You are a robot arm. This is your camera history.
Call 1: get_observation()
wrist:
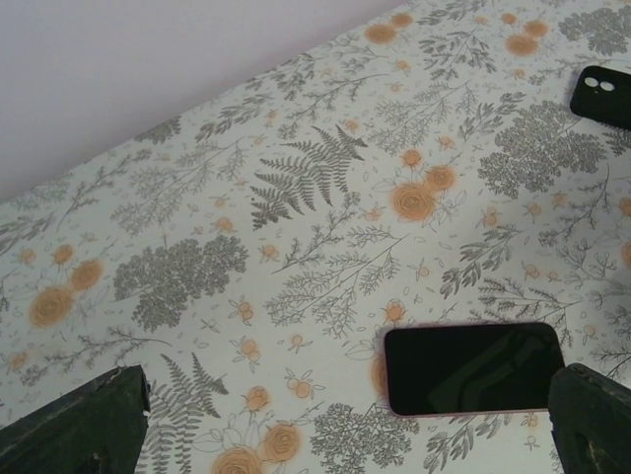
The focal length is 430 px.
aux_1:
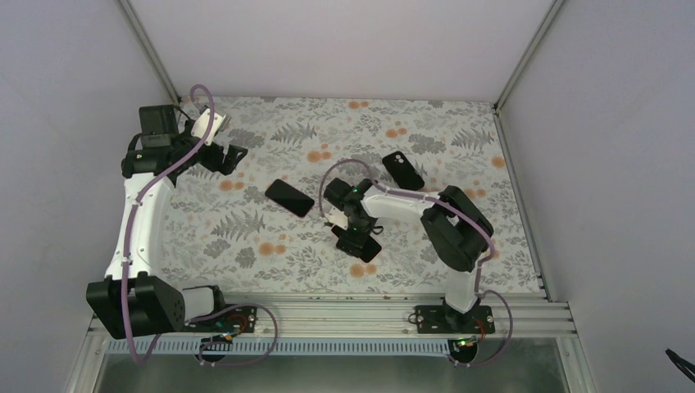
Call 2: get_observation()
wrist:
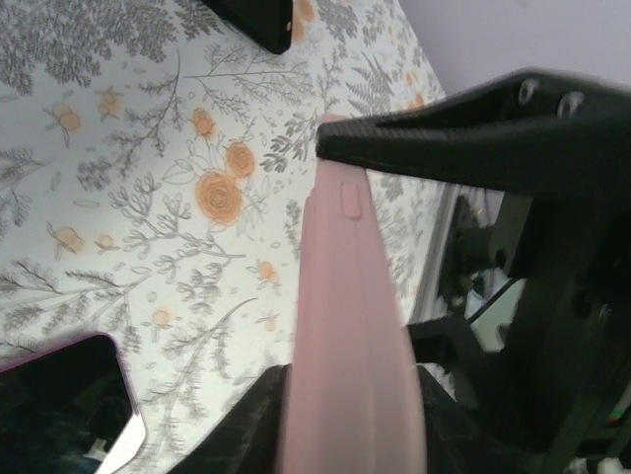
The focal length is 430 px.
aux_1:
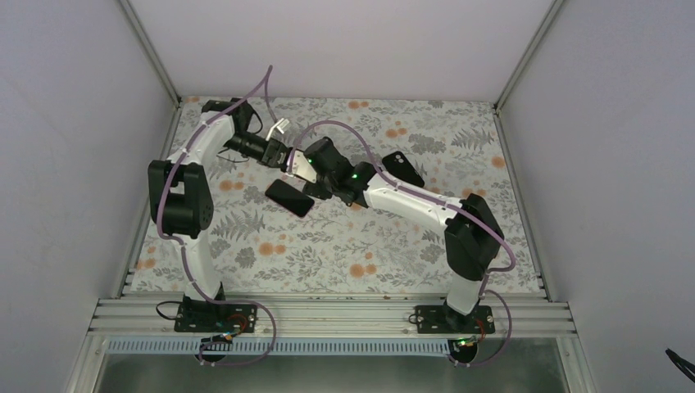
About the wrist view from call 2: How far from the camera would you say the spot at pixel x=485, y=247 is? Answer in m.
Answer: about 0.566 m
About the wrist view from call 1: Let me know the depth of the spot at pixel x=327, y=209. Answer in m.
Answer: about 0.436 m
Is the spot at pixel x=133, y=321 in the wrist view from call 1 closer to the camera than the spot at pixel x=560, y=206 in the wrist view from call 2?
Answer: no
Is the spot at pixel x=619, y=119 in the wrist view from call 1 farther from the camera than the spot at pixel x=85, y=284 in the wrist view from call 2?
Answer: yes
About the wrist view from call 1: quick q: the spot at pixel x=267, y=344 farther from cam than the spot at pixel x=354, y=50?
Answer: no
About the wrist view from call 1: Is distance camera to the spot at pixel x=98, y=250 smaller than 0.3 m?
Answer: no
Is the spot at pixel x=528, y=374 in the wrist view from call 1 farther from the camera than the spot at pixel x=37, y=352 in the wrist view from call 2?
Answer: yes
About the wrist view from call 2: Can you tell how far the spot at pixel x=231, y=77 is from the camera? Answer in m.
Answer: about 0.346 m
